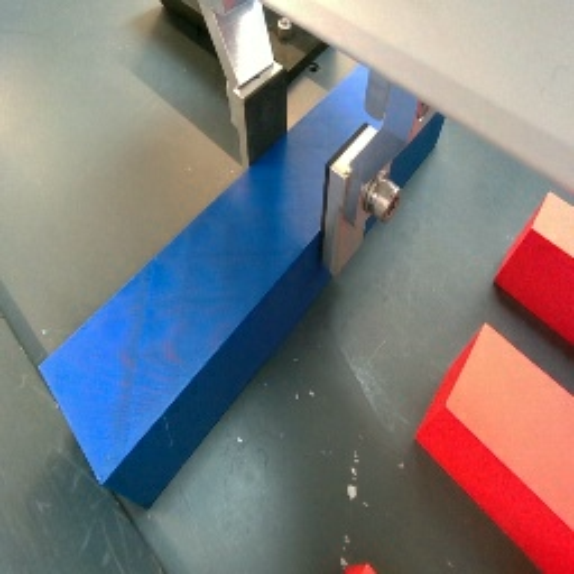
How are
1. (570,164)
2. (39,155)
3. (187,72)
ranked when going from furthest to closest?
(187,72), (39,155), (570,164)

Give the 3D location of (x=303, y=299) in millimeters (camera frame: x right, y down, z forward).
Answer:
(10, 4, 153)

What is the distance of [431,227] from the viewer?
0.580 ft

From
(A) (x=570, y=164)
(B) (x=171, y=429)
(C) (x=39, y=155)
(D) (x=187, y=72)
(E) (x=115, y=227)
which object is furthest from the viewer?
(D) (x=187, y=72)

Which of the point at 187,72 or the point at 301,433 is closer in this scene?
the point at 301,433

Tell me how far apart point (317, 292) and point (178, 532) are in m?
0.09

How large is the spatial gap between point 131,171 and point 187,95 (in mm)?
56

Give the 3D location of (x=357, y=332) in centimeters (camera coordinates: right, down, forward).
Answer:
(3.4, 1.5, 15.3)

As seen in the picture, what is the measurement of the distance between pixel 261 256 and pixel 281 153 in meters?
0.04

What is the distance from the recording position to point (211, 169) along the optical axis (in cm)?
19.2

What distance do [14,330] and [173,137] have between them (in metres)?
0.11

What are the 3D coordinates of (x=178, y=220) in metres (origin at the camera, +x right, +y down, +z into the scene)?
(-0.052, -0.025, 0.177)

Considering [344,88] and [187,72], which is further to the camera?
[187,72]

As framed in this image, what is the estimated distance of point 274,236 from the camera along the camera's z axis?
13.8 cm

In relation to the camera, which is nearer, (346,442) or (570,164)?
(570,164)

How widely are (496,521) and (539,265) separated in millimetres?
79

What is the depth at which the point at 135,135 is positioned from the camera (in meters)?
0.20

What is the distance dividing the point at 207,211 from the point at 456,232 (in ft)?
0.40

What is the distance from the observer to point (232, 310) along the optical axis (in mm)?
125

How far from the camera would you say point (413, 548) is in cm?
11.9

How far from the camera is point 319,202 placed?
14.5 centimetres

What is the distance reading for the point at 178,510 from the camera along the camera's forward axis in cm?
12.4

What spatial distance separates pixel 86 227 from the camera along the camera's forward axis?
175 mm
